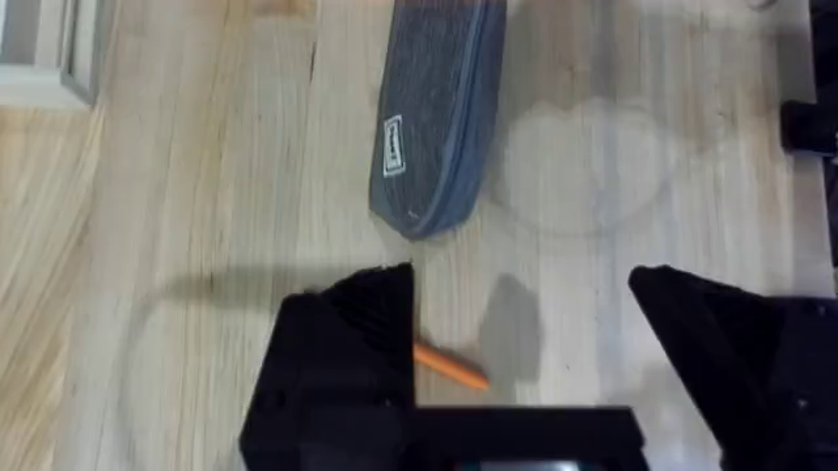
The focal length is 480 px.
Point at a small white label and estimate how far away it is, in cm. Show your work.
Pixel: (394, 152)
Endpoints: (394, 117), (394, 175)
Apparent size = 175 - 117 = 58 px
True size: about 3.9 cm
Distance = focal length * true size / apparent size = 480 * 3.9 / 58 = 32.3 cm
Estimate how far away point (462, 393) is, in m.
0.34
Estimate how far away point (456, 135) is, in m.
0.27
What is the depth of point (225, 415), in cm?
31.3
